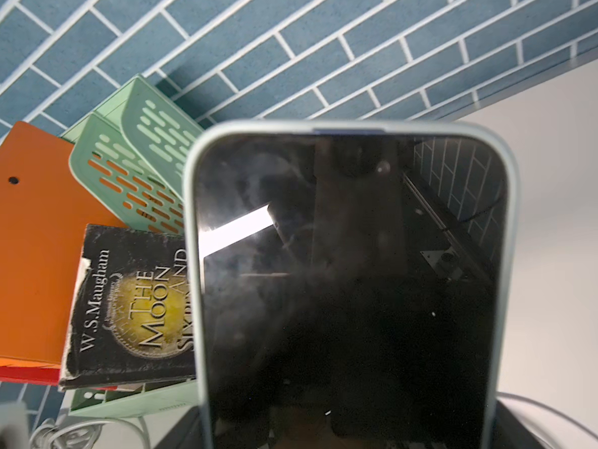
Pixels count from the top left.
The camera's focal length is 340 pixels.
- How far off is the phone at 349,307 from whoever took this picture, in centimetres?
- About 8.2 centimetres from the camera.
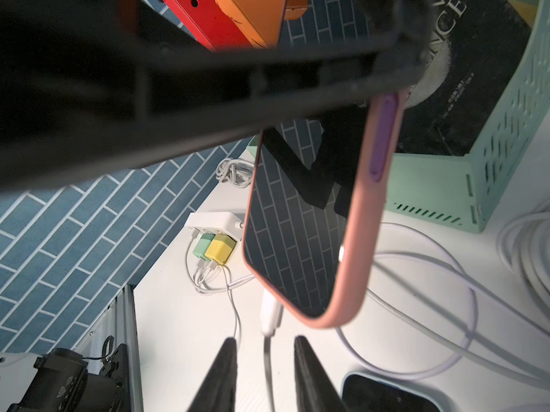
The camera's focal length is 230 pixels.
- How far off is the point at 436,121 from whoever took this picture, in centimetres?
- About 21.7 centimetres from the camera.
